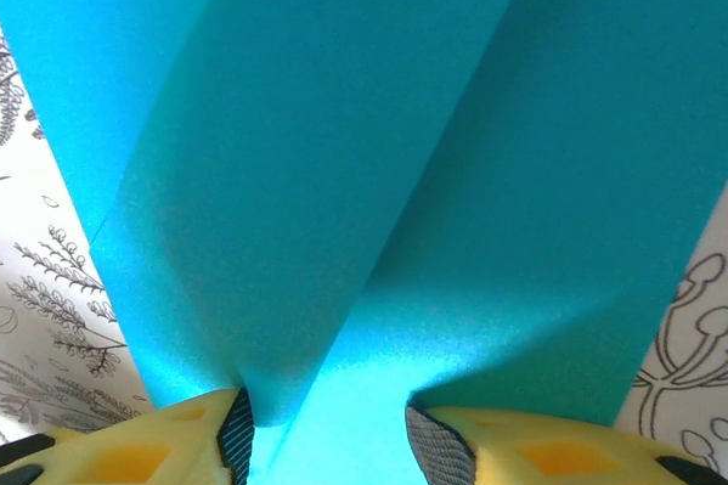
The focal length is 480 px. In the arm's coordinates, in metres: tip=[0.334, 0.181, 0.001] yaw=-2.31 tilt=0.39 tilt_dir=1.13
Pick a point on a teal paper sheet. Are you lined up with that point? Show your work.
Teal paper sheet: pixel (524, 246)
Spot straight below the gripper: (348, 407)
Error right in the image ≈ 0.025 m
Error up in the image ≈ 0.044 m
Image right, in the arm's axes = (cos(yaw), sin(yaw)) = (cos(-2.31), sin(-2.31)) = (-0.674, -0.739)
Image up, in the arm's axes = (-sin(yaw), cos(yaw)) = (0.739, -0.674)
Move = error right × image right + error up × image up = 0.025 × (-0.674, -0.739) + 0.044 × (0.739, -0.674) = (0.016, -0.048) m
New position = tip + move = (0.334, 0.181) + (0.016, -0.048) = (0.350, 0.133) m
Distance to move = √(0.016² + (-0.048)²) = 0.051 m
Lined up (within 0.02 m)? 0.051 ≥ 0.02, so no
